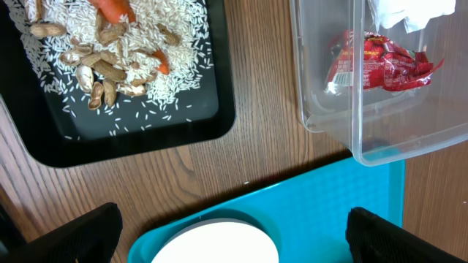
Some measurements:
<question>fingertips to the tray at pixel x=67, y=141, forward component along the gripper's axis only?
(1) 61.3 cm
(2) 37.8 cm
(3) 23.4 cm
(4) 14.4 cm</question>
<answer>(4)</answer>
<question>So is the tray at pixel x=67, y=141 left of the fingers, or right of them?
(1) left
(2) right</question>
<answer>(1)</answer>
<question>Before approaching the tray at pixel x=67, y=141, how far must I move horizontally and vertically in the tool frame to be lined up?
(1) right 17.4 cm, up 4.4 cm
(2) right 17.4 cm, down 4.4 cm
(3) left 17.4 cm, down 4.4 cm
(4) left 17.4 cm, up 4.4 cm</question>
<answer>(3)</answer>
